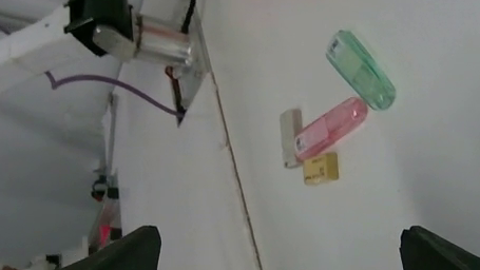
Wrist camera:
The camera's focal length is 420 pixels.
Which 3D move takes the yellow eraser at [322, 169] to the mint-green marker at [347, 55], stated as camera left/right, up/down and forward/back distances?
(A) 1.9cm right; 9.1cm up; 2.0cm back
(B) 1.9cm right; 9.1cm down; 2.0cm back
A
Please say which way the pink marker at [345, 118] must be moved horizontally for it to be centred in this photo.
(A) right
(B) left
B
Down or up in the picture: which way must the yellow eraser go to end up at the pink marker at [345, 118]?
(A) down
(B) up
B
